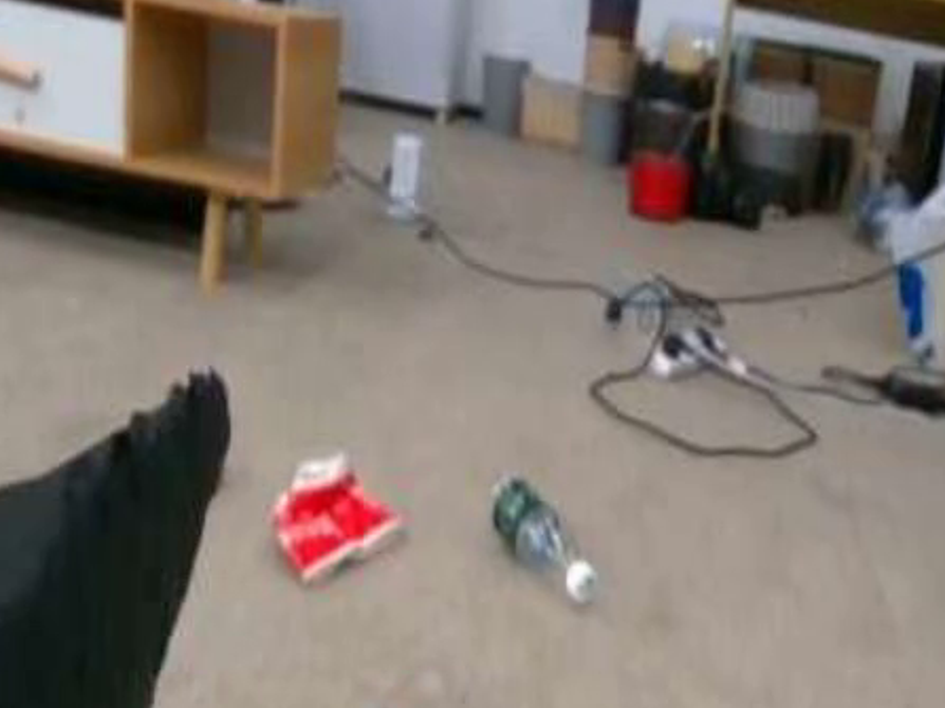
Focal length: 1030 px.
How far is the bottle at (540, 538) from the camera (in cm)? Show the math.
Actual span ≈ 15.3 cm
Edge pixels: (495, 492), (593, 591)
Span in pixels = √((593 − 495)² + (591 − 492)²) = 139 px
Distance from the camera = focal length × actual span ÷ span in pixels = 1030 × 15.3 ÷ 139 = 113.4 cm
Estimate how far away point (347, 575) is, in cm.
111.3
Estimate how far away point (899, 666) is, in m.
1.15
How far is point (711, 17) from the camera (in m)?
4.69
